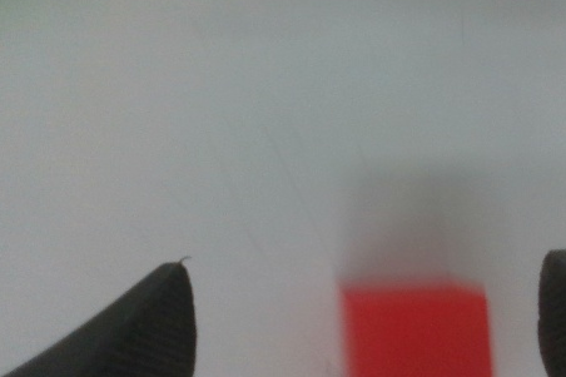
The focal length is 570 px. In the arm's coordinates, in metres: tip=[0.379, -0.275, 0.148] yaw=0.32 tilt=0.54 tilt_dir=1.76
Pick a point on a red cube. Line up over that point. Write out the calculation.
Red cube: at (416, 327)
Spot straight below the gripper: (345, 265)
Error right in the image ≈ 0.023 m
Error up in the image ≈ -0.022 m
Image right, in the arm's axes = (cos(yaw), sin(yaw)) = (cos(0.32), sin(0.32)) = (0.949, 0.315)
Image up, in the arm's axes = (-sin(yaw), cos(yaw)) = (-0.315, 0.949)
Move = error right × image right + error up × image up = 0.023 × (0.949, 0.315) + (-0.022) × (-0.315, 0.949) = (0.029, -0.014) m
Goal = tip + move = (0.379, -0.275) + (0.029, -0.014) = (0.408, -0.289) m
Distance to move = √(0.029² + (-0.014)²) = 0.032 m
Lined up before moving (within 0.02 m)? 0.032 ≥ 0.02, so no
